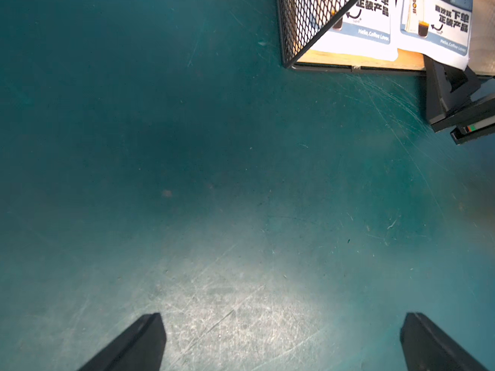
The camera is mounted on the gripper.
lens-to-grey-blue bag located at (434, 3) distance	23.7cm
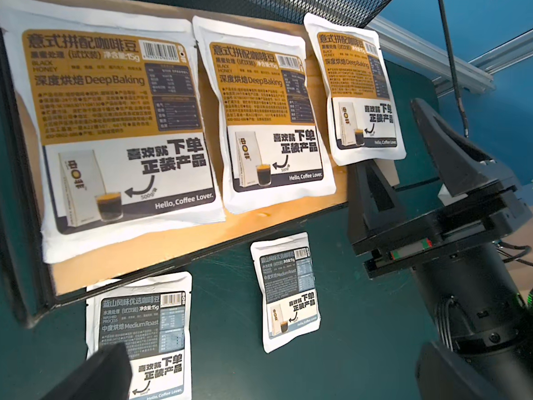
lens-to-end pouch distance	27.0cm
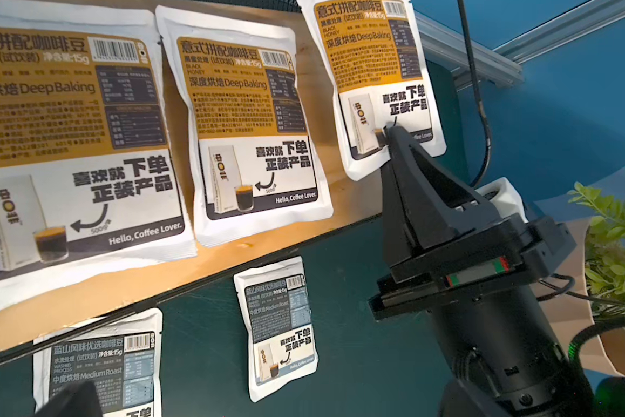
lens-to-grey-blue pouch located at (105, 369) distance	29.2cm
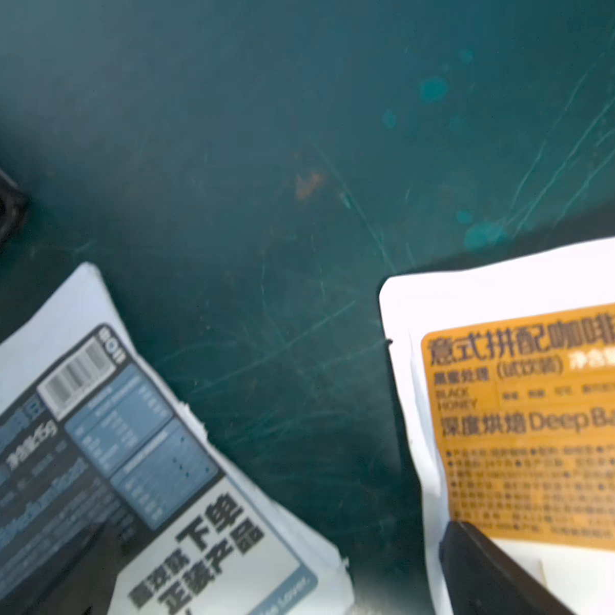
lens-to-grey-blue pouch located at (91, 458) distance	10.0cm
